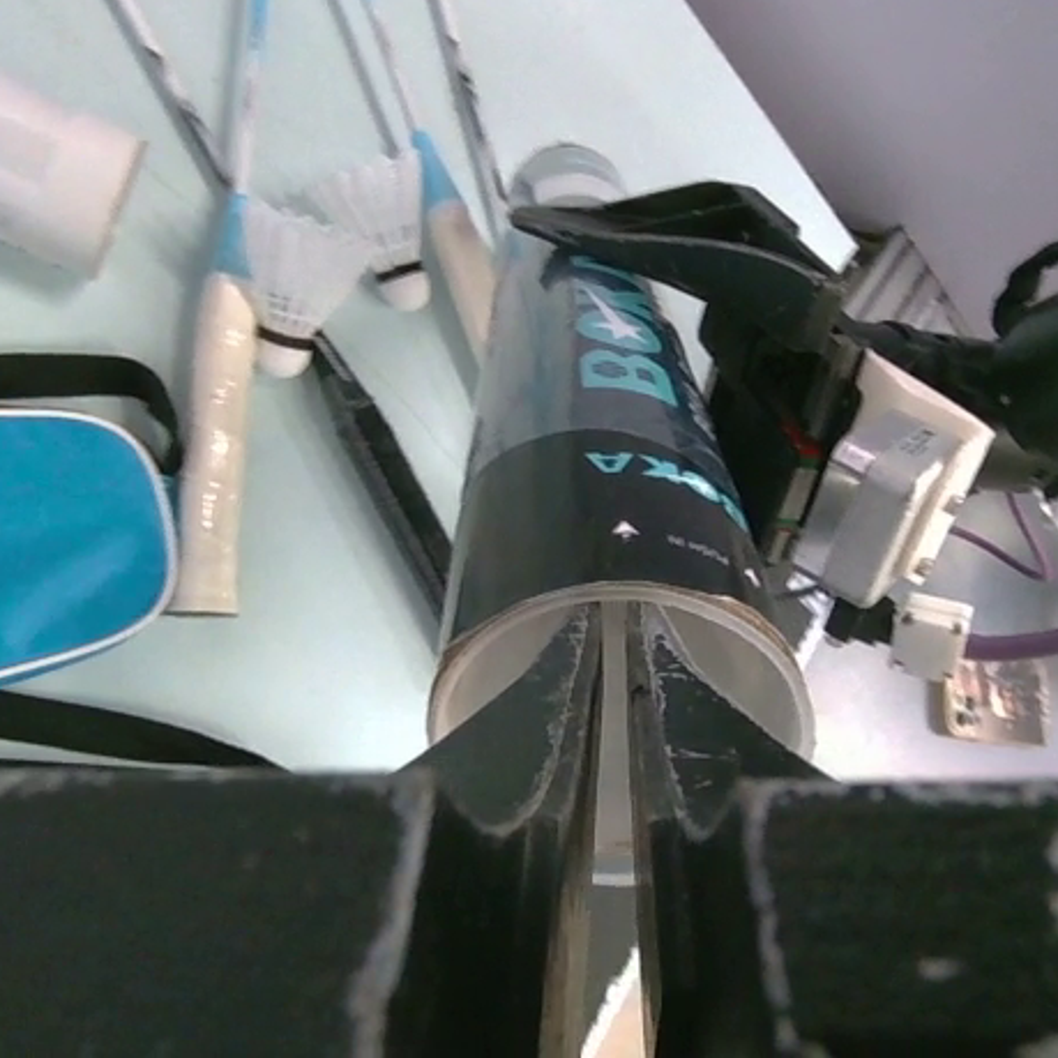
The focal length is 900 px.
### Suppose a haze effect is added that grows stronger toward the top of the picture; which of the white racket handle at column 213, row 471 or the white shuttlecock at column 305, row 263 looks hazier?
the white shuttlecock

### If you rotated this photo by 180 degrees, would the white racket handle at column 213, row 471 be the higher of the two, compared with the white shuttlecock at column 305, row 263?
yes

